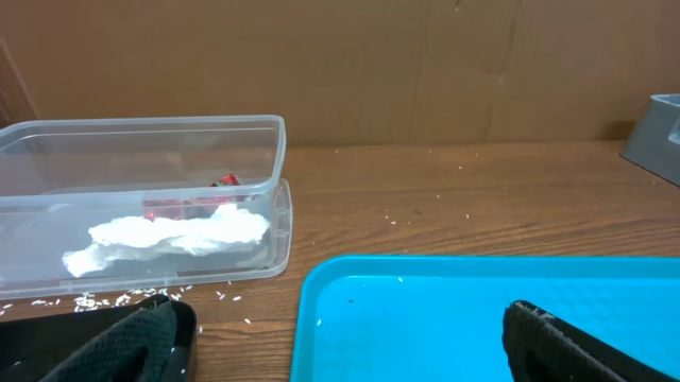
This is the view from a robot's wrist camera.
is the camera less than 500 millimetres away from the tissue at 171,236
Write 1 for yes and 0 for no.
1
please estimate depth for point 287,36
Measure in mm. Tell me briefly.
The depth is 523 millimetres.
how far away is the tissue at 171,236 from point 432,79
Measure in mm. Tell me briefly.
465 millimetres or so.
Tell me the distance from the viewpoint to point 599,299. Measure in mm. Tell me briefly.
It's roughly 318 millimetres from the lens.
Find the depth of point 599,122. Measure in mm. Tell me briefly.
Somewhere near 649 millimetres.
